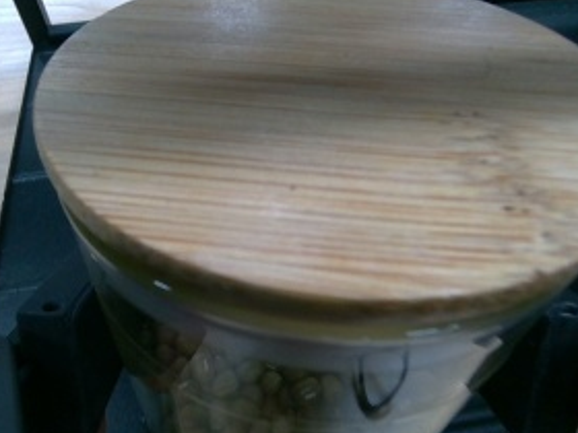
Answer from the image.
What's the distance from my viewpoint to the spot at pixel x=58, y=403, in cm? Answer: 6.2 centimeters
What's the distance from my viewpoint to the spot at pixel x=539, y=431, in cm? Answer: 7.0 centimeters
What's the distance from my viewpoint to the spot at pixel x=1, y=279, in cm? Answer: 13.2 centimeters
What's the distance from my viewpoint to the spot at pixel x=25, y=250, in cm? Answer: 13.9 centimeters
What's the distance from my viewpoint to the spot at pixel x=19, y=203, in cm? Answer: 15.3 centimeters
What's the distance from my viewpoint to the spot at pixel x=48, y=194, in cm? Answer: 15.6 centimeters
